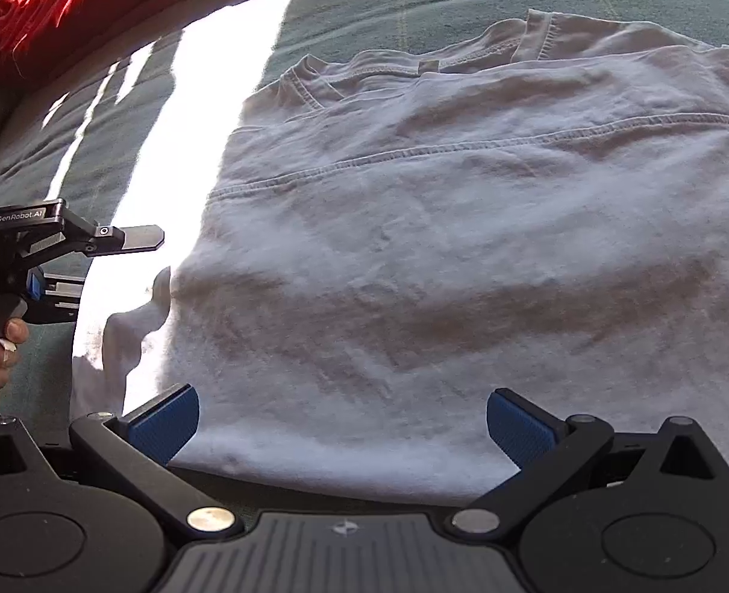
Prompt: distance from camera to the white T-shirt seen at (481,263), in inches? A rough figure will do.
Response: 8 in.

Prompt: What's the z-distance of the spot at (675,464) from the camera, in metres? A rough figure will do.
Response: 0.07 m.

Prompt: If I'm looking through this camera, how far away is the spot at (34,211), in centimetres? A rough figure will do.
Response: 22 cm.

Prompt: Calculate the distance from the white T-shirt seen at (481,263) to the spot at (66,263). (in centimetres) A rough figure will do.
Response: 36 cm.

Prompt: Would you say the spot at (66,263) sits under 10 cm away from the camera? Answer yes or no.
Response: No.

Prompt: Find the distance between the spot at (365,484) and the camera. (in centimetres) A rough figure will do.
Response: 18 cm.

